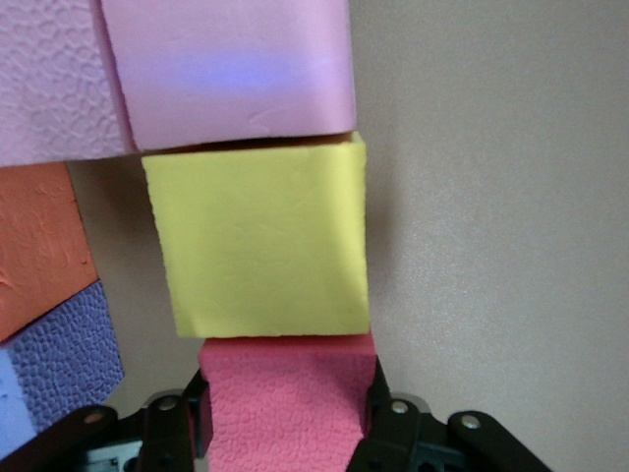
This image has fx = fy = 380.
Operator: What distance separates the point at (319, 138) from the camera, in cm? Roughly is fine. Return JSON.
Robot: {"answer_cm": 11}
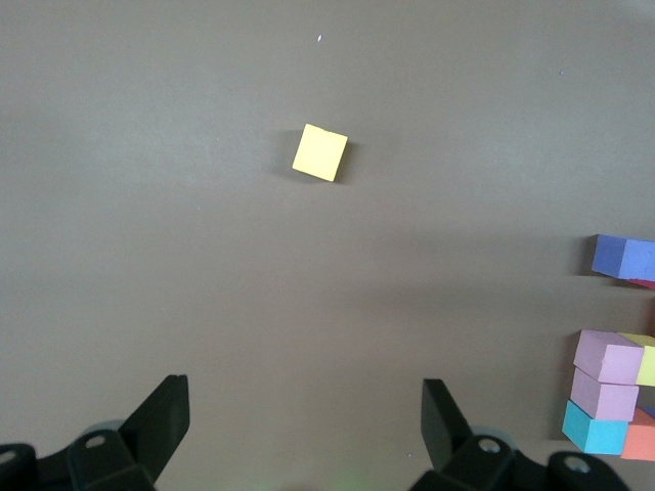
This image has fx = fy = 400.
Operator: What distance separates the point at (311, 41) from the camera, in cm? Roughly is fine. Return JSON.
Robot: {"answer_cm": 57}
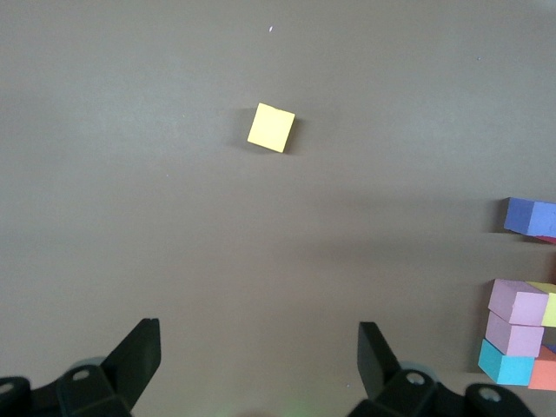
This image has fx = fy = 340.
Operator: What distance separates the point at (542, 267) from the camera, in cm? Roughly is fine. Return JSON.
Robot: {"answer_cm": 64}
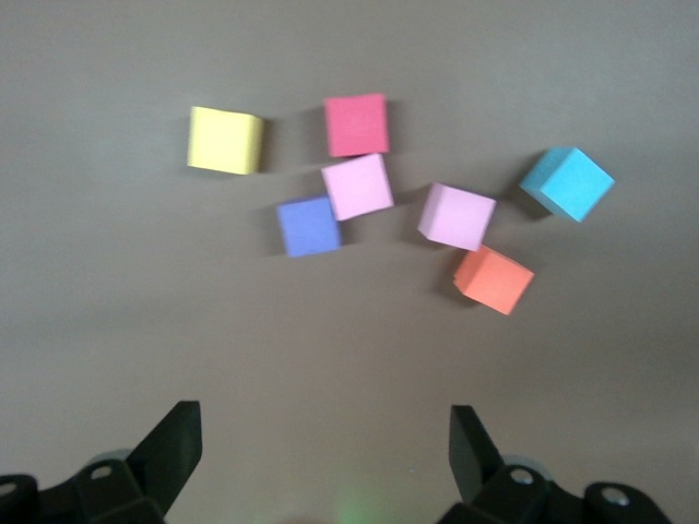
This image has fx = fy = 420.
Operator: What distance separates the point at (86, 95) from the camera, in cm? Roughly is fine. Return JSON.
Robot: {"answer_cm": 48}
